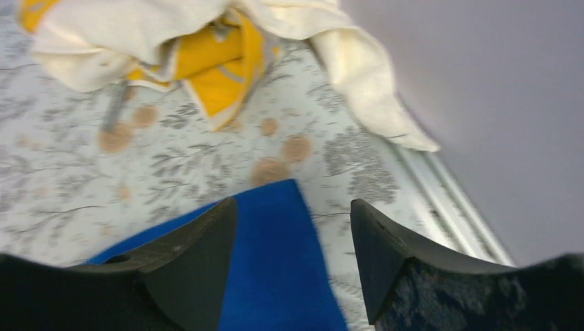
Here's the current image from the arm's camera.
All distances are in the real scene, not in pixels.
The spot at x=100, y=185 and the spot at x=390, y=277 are 33 cm apart.
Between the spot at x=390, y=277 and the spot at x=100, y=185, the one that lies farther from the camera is the spot at x=100, y=185.
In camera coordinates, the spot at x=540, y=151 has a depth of 22 cm.
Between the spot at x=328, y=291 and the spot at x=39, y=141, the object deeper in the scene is the spot at x=39, y=141.
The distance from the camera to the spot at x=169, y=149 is 32 cm.
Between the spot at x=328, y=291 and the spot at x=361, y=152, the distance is 14 cm.
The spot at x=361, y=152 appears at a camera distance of 31 cm.
